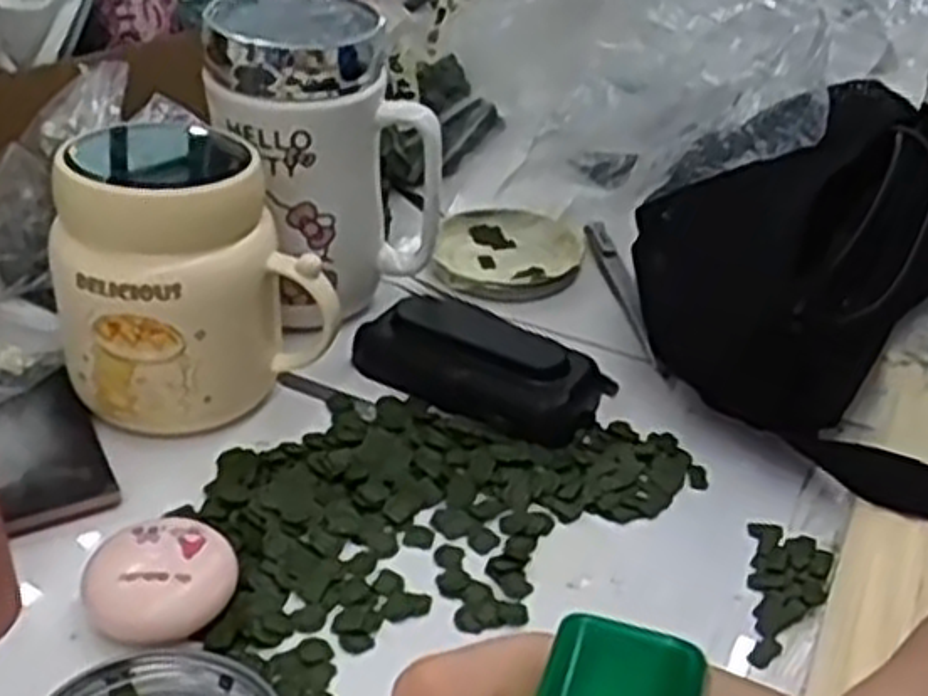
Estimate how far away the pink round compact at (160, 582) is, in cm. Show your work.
Edge pixels: (81, 579), (238, 579)
Actual size ≈ 5.3 cm
Apparent size = 238 - 81 = 157 px
Focal length ≈ 1130 px
Depth = focal length * actual size / apparent size = 1130 * 5.3 / 157 = 38.1 cm
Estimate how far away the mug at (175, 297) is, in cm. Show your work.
Edge pixels: (185, 123), (185, 435)
Actual size ≈ 12.8 cm
Apparent size = 435 - 123 = 312 px
Depth = focal length * actual size / apparent size = 1130 * 12.8 / 312 = 46.4 cm
